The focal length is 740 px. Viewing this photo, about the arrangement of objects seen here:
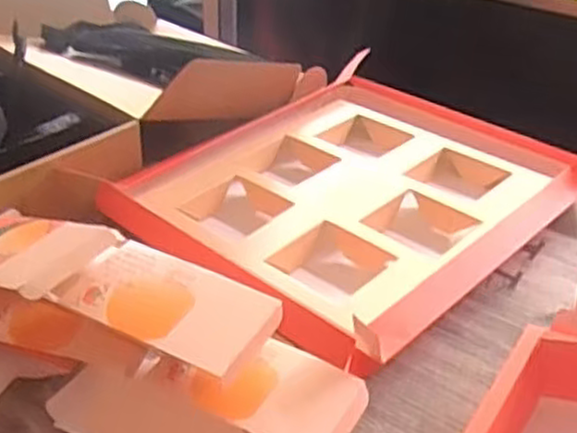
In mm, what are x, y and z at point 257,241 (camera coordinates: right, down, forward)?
(-29, 23, 693)

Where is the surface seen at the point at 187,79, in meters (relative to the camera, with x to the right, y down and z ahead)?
(-0.108, -0.147, 0.783)

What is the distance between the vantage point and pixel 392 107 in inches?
36.64

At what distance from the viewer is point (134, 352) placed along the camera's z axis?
53.3 centimetres

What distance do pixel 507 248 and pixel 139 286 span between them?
355 millimetres

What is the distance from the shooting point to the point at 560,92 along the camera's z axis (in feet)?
3.853

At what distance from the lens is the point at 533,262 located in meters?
0.717

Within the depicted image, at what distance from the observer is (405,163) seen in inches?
32.30

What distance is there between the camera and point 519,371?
0.517 m

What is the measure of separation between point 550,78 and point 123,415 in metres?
0.933

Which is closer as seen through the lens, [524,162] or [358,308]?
[358,308]

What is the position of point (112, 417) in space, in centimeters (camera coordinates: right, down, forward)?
(-12.2, 13.9, 51.0)

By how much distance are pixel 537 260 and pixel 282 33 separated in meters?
1.981

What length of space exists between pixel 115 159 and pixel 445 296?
35.4cm

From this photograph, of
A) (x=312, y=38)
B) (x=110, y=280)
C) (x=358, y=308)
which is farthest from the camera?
(x=312, y=38)

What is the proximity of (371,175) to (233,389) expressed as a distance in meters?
0.362

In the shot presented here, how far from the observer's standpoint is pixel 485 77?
133.3cm

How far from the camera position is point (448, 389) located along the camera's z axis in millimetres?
581

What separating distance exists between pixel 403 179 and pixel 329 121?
0.525ft

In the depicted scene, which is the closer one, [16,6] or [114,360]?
[114,360]

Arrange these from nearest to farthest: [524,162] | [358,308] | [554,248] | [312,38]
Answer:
[358,308] → [554,248] → [524,162] → [312,38]

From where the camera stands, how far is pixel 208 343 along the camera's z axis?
19.04 inches

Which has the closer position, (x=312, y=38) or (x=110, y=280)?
(x=110, y=280)
